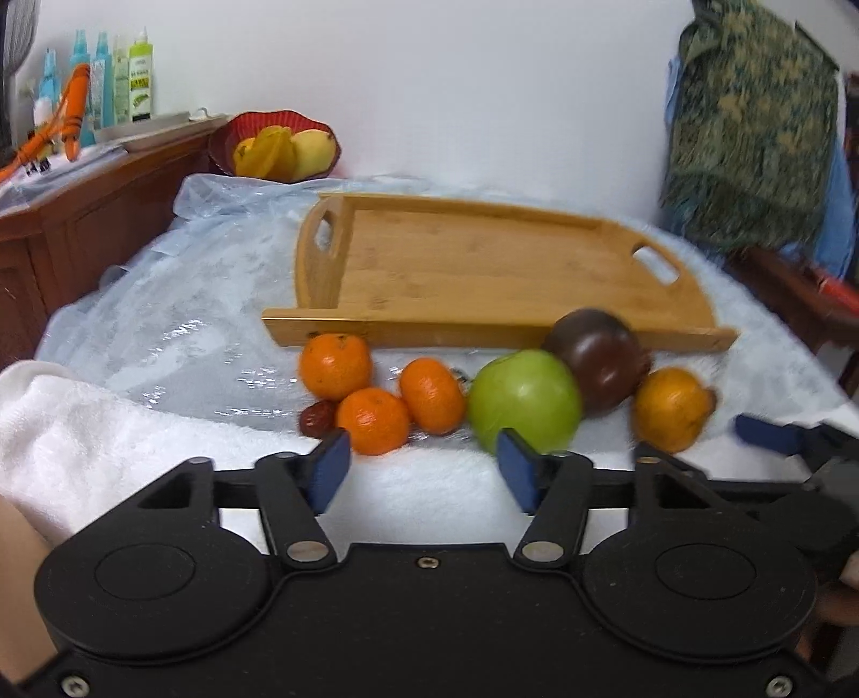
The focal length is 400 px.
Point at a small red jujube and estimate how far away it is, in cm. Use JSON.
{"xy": [317, 418], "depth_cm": 19.1}
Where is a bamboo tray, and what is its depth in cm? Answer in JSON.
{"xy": [473, 327], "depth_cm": 24.5}
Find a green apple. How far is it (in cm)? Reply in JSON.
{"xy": [525, 400], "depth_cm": 17.8}
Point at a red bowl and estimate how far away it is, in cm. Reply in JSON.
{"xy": [223, 142], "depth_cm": 52.7}
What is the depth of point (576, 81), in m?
0.645
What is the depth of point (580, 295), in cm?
32.8
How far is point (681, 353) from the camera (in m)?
0.288
